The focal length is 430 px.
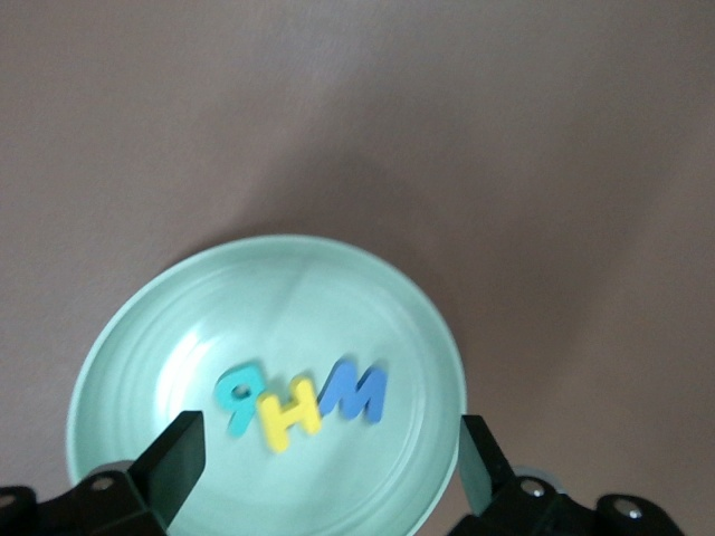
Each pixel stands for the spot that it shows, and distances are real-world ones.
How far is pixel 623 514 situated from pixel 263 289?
17.9cm

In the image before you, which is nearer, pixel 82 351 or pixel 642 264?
pixel 82 351

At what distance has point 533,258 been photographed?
271 mm

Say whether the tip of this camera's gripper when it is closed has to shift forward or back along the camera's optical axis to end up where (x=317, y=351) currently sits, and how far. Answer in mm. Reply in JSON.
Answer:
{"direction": "forward", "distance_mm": 77}

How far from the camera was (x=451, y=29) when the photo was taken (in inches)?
9.48

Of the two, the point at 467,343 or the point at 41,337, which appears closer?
the point at 41,337

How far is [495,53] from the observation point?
0.814 ft

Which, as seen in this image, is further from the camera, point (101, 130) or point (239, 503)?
point (239, 503)

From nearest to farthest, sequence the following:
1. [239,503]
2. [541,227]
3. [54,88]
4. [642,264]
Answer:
[54,88] → [239,503] → [541,227] → [642,264]

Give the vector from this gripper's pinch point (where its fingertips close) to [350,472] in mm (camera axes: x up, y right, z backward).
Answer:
(-56, 4, -91)

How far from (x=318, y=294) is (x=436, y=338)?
0.229 ft

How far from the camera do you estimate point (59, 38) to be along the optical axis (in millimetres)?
199

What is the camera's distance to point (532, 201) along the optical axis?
10.45 inches

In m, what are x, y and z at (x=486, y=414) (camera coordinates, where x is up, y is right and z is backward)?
(-0.091, 0.081, -0.277)

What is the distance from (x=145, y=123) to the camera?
21.2 cm

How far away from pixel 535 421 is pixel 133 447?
0.798 feet

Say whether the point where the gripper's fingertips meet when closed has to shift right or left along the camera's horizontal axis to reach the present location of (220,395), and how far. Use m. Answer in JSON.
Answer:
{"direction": "left", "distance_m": 0.064}

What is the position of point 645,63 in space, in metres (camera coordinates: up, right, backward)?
(0.133, 0.180, -0.271)

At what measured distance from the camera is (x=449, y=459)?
24.8 centimetres

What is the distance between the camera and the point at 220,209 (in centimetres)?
22.5

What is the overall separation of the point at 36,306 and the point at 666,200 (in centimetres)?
37.9

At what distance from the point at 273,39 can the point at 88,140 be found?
10.3cm

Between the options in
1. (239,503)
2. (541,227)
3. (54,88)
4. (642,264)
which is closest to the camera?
(54,88)

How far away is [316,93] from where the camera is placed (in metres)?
0.228

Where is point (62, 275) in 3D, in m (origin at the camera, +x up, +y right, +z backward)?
(-0.001, -0.147, -0.212)

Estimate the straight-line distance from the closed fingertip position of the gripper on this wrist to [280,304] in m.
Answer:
0.088

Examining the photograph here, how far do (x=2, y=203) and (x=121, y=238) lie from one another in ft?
0.172
